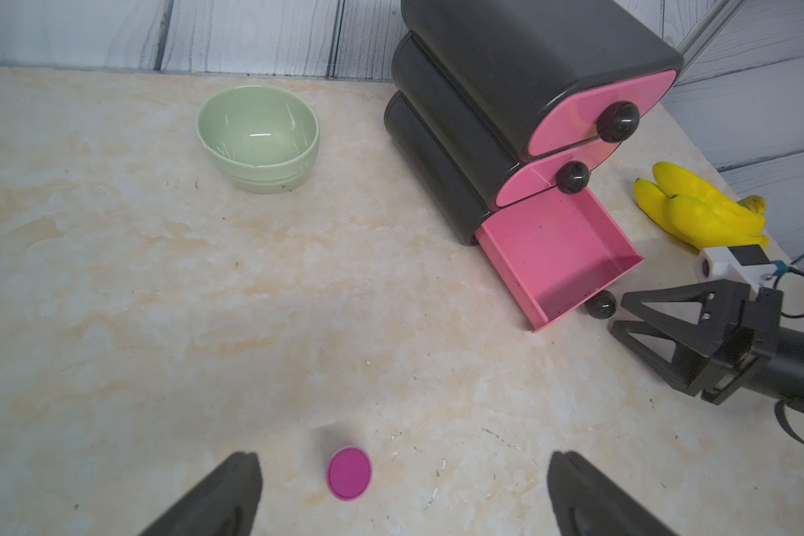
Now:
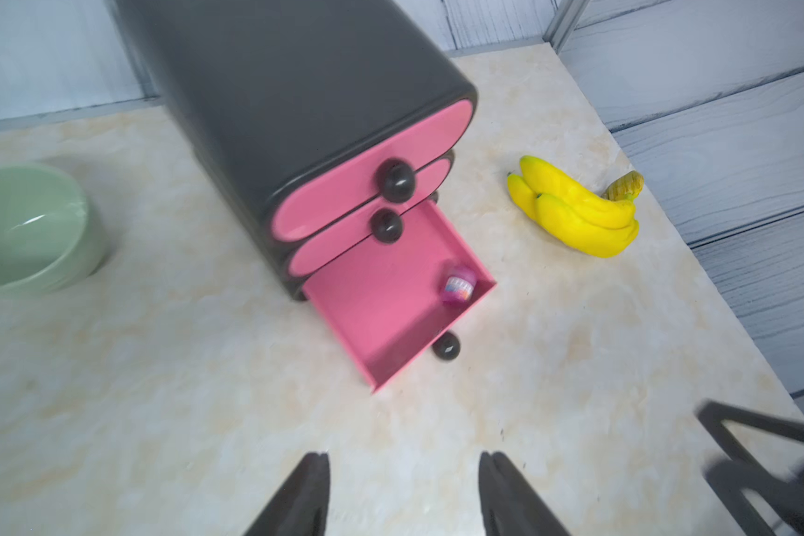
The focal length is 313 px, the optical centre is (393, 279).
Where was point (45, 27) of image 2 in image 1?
[294, 2]
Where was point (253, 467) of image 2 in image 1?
[424, 377]
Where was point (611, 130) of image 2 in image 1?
[716, 169]
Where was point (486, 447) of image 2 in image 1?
[638, 411]
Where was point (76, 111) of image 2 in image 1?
[278, 75]
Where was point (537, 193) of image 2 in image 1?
[671, 195]
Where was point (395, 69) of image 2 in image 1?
[627, 35]
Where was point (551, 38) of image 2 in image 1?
hidden
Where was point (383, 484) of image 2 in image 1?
[544, 422]
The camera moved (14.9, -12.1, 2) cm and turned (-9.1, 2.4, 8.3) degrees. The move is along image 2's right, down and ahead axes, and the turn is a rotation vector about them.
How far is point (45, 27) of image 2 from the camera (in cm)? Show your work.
Same point in image 1: (294, 2)
Lens distortion: small, but non-square pixels can throw off triangulation
Depth by eye ≈ 30.0 cm
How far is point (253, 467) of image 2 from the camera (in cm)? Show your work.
Same point in image 1: (424, 377)
Lens distortion: small, but non-square pixels can throw off triangulation
Depth by eye ≈ 27.6 cm
